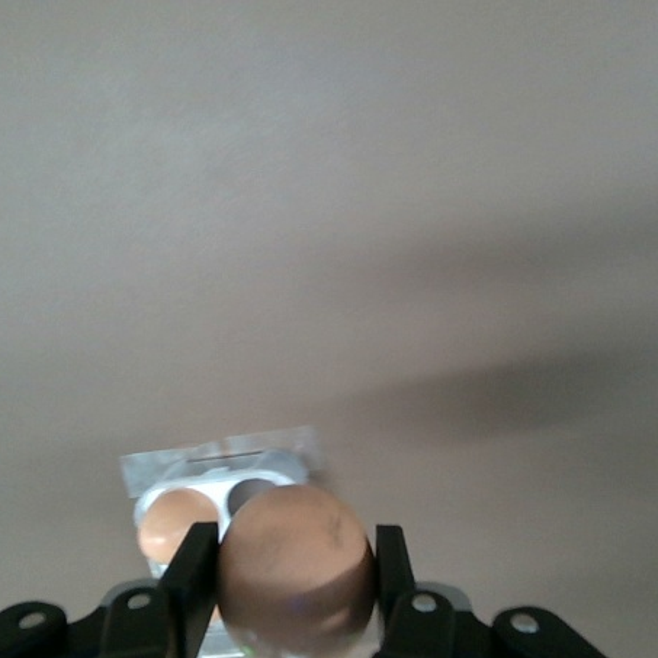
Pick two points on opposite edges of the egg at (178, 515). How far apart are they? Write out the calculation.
True size ≈ 4.4 cm
Edges: (141, 549), (204, 494)
Size in pixels = sqrt((204 - 141)^2 + (549 - 494)^2) = 84 px
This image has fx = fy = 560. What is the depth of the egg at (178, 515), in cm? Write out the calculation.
Distance from the camera = focal length * true size / size in pixels = 560 * 4.4 / 84 = 29.3 cm
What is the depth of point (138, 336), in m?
0.339
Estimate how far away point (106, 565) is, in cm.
38.8
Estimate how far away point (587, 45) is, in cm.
27.5
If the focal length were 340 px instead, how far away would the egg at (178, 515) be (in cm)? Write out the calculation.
Distance from the camera = focal length * true size / size in pixels = 340 * 4.4 / 84 = 17.8 cm
